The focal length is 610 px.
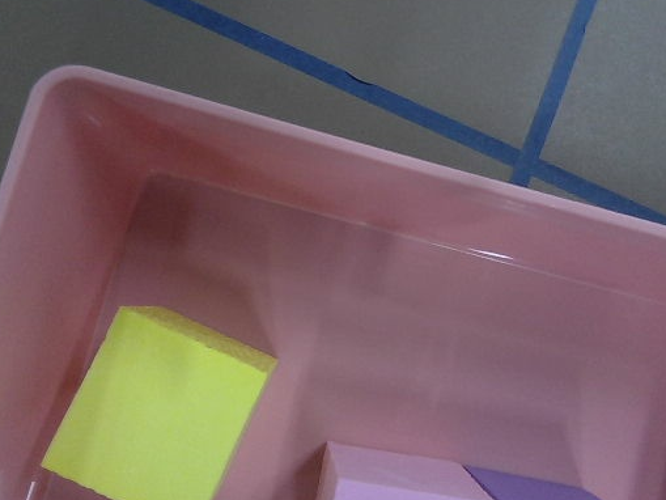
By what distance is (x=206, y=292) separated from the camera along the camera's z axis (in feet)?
0.956

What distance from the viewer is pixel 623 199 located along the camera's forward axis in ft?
1.011

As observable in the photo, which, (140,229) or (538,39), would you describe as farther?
(538,39)

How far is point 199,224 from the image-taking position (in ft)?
0.963

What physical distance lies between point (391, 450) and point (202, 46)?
8.62 inches

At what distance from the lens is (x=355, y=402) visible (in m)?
0.291

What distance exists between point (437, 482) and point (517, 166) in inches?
6.20

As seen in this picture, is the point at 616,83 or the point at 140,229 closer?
the point at 140,229

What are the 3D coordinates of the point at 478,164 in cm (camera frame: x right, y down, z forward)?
(7.4, -4.4, 30.6)

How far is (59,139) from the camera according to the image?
0.215 m

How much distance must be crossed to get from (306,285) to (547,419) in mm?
134

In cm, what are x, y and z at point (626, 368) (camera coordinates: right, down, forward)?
(14.6, 5.9, 29.8)

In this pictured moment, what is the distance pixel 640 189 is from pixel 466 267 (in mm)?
102

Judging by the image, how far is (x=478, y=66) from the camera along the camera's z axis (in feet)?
1.016

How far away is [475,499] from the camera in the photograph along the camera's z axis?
0.784 feet

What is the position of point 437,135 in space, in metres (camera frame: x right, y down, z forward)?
(0.053, -0.058, 0.306)

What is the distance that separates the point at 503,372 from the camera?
29.5cm

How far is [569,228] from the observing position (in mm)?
222

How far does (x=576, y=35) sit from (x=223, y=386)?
250 mm

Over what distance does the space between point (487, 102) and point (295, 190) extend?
0.114m
